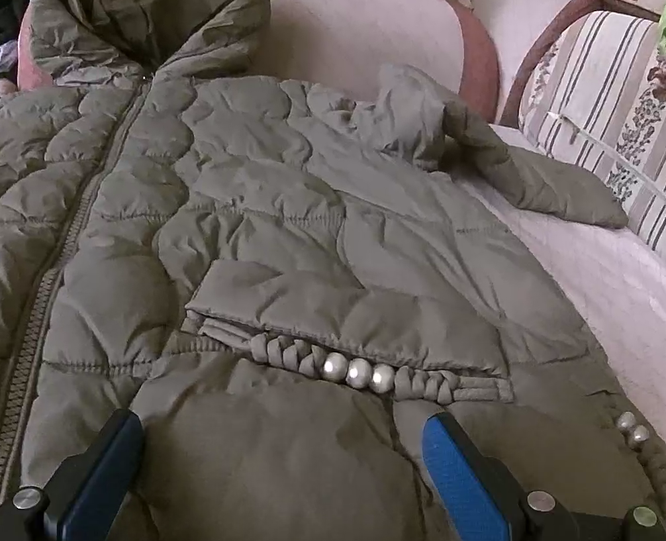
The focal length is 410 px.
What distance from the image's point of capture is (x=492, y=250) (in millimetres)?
229

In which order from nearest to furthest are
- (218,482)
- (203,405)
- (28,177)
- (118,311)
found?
(218,482), (203,405), (118,311), (28,177)

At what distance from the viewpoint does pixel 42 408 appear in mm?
105

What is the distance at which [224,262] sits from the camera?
187 mm

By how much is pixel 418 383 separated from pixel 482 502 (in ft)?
0.27

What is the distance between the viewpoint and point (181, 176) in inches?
10.27

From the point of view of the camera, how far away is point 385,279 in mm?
200

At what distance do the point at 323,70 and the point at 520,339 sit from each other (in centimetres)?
51.6

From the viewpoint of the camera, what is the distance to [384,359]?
0.529 feet

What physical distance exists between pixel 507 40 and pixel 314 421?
0.82 m

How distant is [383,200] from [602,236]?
1.078 ft

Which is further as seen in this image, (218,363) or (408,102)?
(408,102)

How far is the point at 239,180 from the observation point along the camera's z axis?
0.26 metres

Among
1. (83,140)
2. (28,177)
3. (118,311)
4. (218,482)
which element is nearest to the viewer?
(218,482)

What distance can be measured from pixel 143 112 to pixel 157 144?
0.08 metres

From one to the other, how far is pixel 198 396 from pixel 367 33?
0.62m

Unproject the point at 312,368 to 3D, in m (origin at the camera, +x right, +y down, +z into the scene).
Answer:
(-0.007, 0.036, 0.148)

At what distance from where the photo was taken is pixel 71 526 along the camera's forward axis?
53mm

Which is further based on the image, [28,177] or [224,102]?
[224,102]

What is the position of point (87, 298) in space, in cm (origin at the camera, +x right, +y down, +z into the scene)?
(-10.1, 1.0, 14.7)

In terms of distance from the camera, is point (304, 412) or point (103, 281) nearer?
point (304, 412)

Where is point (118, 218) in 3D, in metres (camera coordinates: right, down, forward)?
(-0.114, -0.030, 0.198)

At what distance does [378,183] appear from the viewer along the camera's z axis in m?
0.28
